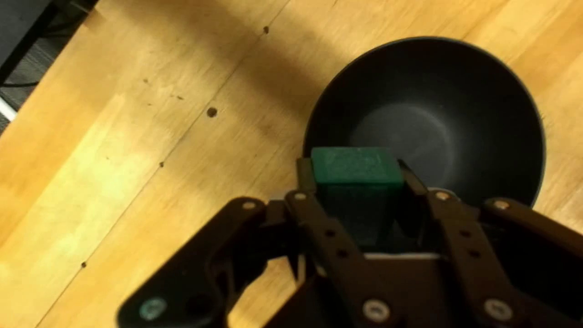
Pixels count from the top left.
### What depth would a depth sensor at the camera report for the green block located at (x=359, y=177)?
142 mm

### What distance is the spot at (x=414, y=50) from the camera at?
264 mm

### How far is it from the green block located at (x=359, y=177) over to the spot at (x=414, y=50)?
169 mm

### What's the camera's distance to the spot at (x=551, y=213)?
320 mm

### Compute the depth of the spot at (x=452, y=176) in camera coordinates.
312 mm

